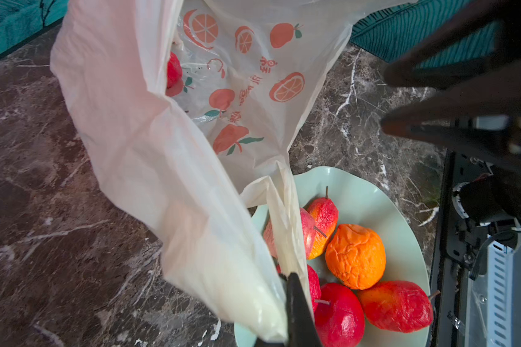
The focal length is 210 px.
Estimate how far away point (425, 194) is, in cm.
35.7
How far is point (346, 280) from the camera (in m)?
0.237
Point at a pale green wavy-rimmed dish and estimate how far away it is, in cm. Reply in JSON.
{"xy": [367, 209], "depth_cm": 27.8}
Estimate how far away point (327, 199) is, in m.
0.267
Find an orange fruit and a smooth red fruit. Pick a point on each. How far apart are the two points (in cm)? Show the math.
Orange fruit: pixel (355, 252), depth: about 23.0 cm
Smooth red fruit: pixel (395, 303), depth: about 20.8 cm
Difference in the image plane: about 5.3 cm
Depth difference = 23.0 - 20.8 = 2.2 cm
Total distance = sqrt(difference in the image plane^2 + depth difference^2) = sqrt(5.3^2 + 2.2^2) = 5.7 cm
